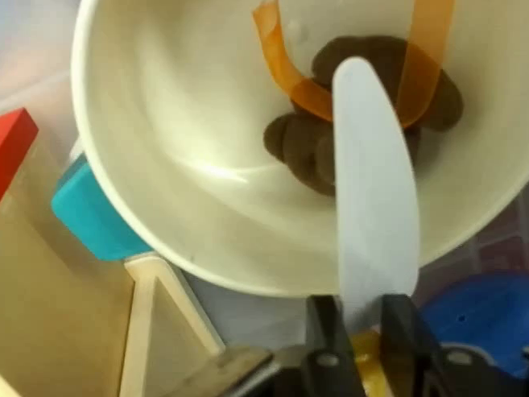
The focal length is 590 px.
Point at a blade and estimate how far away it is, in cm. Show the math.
Location: (378, 213)
Edges: (372, 69), (380, 296)
Apparent size = sqrt((380 - 372)^2 + (296 - 69)^2) = 227 px
Actual size ≈ 6.1 cm
Depth = focal length * actual size / apparent size = 590 * 6.1 / 227 = 15.9 cm
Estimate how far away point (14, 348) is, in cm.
15.6
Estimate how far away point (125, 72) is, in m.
0.174
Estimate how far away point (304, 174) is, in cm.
20.3
